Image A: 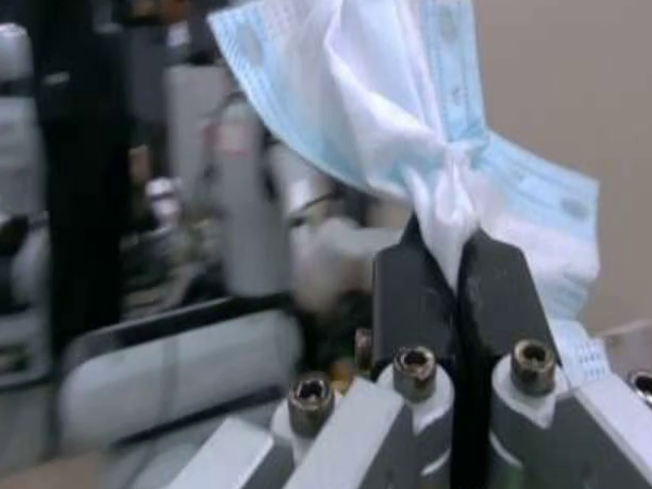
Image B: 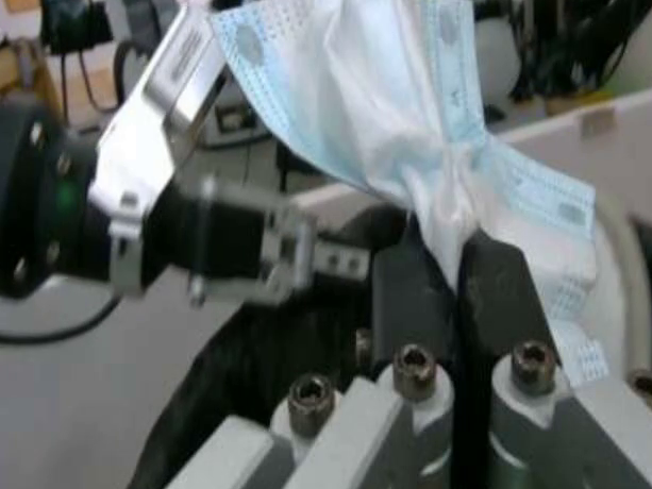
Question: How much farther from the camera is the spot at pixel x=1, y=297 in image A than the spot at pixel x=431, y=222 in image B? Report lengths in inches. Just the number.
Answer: 79.6

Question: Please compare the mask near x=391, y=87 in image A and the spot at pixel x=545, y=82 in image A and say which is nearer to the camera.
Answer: mask near x=391, y=87 in image A

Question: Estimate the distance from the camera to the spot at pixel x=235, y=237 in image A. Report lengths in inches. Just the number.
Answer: 48.8

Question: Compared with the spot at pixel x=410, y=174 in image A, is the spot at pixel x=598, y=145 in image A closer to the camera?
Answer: nope

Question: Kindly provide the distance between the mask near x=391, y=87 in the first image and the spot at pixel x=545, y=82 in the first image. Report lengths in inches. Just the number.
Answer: 53.8

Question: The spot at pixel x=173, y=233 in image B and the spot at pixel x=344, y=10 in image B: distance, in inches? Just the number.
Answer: 5.8

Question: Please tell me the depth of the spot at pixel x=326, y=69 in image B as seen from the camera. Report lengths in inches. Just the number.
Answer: 5.3

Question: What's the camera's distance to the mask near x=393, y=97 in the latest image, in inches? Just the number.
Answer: 5.2

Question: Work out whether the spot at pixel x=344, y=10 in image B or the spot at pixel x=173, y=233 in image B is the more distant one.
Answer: spot at pixel x=173, y=233 in image B

